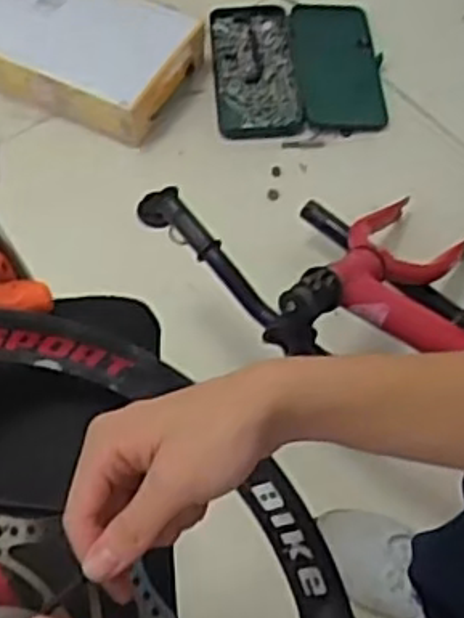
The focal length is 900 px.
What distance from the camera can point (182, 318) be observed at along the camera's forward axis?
1206mm

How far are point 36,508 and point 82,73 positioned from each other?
1.051m

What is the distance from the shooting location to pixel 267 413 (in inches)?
16.94

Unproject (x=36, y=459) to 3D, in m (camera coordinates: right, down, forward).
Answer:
(-0.120, 0.093, 0.546)

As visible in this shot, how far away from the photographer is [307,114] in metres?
1.293

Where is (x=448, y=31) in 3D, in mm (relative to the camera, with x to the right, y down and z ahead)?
(334, -430, 1425)

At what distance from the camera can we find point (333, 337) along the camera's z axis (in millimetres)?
945

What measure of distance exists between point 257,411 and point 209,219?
78.1 centimetres

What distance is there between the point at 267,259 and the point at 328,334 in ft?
0.830

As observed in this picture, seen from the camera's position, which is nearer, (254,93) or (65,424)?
(65,424)

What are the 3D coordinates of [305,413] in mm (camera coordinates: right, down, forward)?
(35, 50, 440)

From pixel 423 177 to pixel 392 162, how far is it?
48 millimetres

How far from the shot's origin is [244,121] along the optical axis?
4.221ft

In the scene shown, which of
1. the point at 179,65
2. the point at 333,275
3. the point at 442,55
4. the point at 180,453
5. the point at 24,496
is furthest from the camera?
the point at 442,55

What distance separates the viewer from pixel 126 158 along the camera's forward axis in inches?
49.41

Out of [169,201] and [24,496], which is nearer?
[24,496]

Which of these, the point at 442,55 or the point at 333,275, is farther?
the point at 442,55

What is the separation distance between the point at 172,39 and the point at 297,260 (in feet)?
1.626

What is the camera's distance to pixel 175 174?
124.5 centimetres

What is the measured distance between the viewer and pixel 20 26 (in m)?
1.341

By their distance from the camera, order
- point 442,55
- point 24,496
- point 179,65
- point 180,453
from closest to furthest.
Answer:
point 180,453, point 24,496, point 179,65, point 442,55

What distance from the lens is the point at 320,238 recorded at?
117.7cm

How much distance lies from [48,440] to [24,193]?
0.788m
